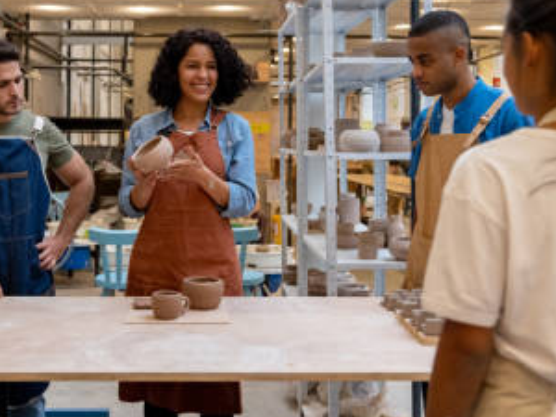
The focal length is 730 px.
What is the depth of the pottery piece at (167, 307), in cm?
199.3
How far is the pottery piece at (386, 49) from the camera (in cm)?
296.1
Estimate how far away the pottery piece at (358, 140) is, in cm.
306.4
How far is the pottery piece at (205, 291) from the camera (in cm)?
210.2
